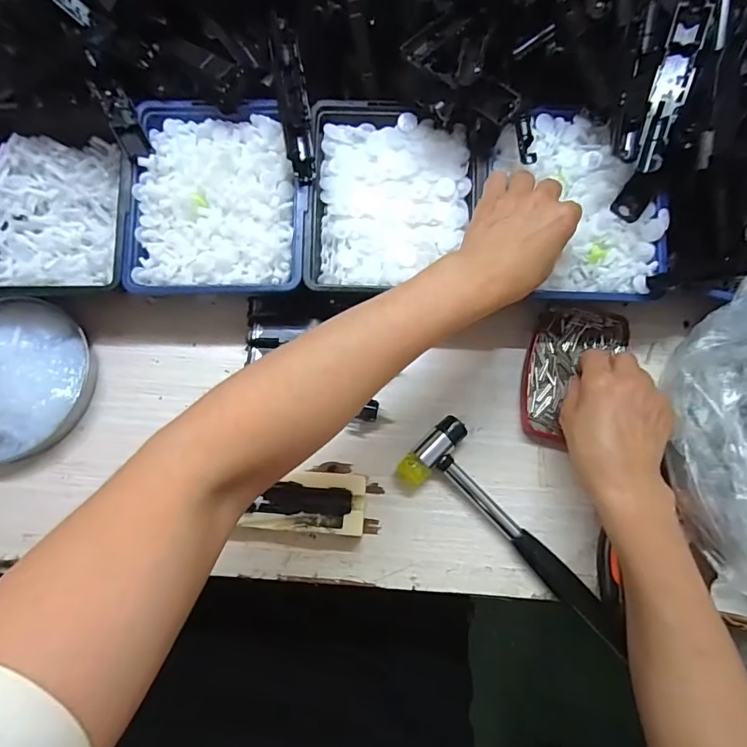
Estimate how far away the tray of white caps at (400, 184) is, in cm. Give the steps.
Edge pixels: (386, 104), (386, 288)
Actual size ≈ 15.3 cm
Size in pixels = 288 - 104 = 184 px
Focal length ≈ 450 px
Depth = focal length * actual size / size in pixels = 450 * 15.3 / 184 = 37.4 cm
